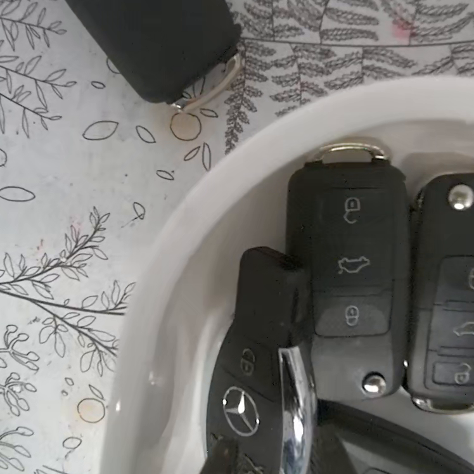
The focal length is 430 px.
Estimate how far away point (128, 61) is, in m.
0.107
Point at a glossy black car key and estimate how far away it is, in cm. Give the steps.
Pixel: (260, 391)
Edges: (213, 372), (312, 383)
Size in the image = √((312 - 213)² + (383 - 372)²) = 100 px
Actual size ≈ 2.9 cm
Depth = focal length × actual size / size in the image = 430 × 2.9 / 100 = 12.5 cm
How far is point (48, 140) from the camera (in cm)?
12.5
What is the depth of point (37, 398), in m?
0.142
